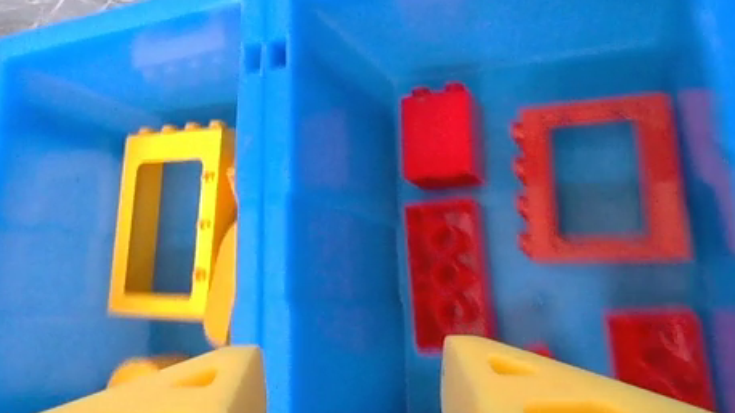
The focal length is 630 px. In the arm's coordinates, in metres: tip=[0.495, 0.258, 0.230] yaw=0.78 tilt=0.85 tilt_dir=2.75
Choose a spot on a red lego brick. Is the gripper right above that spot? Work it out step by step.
Red lego brick: pixel (442, 156)
Going straight down, the gripper lands at: (545, 347)
Error right in the picture ≈ -0.030 m
Error up in the picture ≈ 0.080 m
Picture right, in the arm's axes = (cos(yaw), sin(yaw)) = (cos(0.78), sin(0.78)) = (0.711, 0.703)
Picture up, in the arm's axes = (-sin(yaw), cos(yaw)) = (-0.703, 0.711)
Move = error right × picture right + error up × picture up = -0.030 × (0.711, 0.703) + 0.080 × (-0.703, 0.711) = (-0.078, 0.036) m
Goal = tip + move = (0.495, 0.258) + (-0.078, 0.036) = (0.417, 0.294) m
Length of the move = √((-0.078)² + 0.036²) = 0.086 m
Lined up (within 0.02 m)? 0.086 ≥ 0.02, so no
